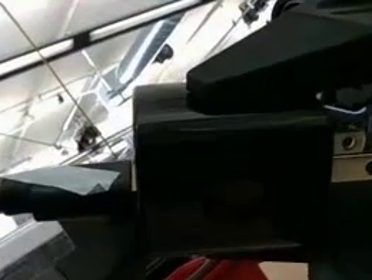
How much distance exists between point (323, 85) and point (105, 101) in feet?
16.734

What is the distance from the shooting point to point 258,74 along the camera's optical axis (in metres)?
0.103

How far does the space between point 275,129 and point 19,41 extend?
13.729 ft

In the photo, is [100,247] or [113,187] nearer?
[100,247]

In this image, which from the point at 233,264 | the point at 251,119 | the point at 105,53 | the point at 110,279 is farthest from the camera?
the point at 105,53

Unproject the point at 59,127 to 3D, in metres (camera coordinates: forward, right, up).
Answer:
(5.169, -1.416, 0.142)

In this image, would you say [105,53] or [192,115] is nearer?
[192,115]

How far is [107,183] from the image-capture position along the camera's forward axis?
0.107 m

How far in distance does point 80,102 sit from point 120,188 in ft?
16.369

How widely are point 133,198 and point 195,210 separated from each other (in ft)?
0.049

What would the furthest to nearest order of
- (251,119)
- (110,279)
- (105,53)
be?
(105,53) → (251,119) → (110,279)

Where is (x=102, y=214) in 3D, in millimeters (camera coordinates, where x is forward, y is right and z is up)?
(104, -19, -17)

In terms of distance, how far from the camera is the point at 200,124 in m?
0.095

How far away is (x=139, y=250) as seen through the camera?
90mm

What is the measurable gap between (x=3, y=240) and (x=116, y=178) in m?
4.792

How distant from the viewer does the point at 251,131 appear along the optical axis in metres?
0.093

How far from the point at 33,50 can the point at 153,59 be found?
193.5cm

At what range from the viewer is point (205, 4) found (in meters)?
4.654

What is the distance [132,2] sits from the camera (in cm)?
457.7

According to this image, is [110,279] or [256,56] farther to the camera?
[256,56]

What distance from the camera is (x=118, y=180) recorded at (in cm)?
10.9

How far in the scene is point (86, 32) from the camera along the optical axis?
341.4 cm

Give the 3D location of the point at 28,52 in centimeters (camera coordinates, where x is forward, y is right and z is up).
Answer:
(304.2, -104.0, 57.3)
